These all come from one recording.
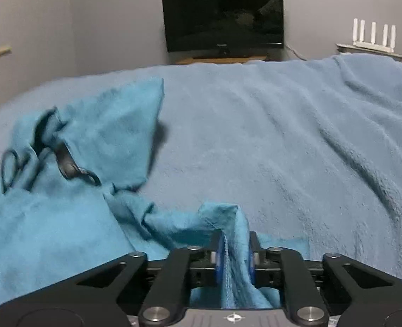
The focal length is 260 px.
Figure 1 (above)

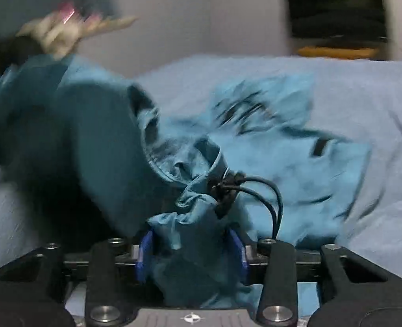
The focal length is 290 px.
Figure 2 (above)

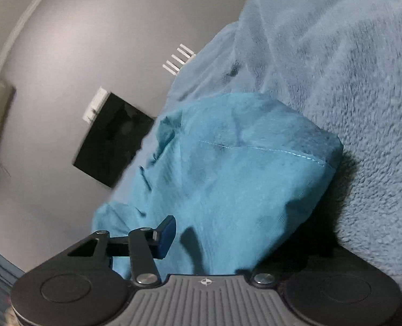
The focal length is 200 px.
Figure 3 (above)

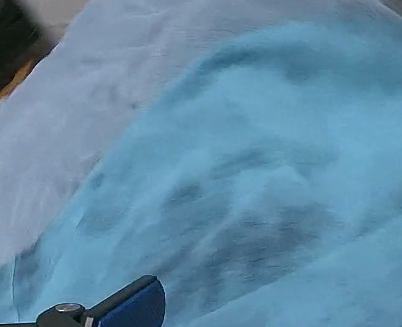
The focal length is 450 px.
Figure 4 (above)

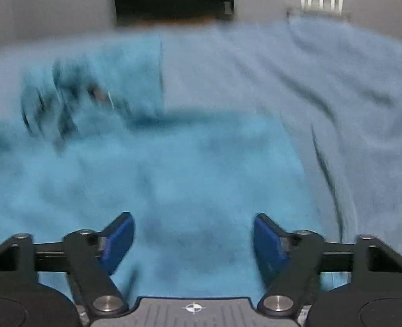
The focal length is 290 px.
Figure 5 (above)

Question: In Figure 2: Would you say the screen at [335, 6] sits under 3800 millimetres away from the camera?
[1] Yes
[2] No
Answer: 1

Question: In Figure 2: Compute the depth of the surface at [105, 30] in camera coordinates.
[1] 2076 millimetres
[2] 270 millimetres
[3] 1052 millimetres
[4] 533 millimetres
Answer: 1

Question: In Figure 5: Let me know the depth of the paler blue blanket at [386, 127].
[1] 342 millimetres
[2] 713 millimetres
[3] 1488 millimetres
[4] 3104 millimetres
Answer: 1

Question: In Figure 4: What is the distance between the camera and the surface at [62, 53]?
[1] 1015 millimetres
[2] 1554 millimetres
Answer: 1

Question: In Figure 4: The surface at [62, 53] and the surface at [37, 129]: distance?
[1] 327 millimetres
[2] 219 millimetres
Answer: 1

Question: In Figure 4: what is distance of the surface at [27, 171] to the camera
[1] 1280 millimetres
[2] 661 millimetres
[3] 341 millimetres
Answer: 2

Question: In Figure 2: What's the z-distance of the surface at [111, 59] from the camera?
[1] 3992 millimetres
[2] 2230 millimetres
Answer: 2

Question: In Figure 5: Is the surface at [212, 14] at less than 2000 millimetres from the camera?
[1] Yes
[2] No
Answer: 1

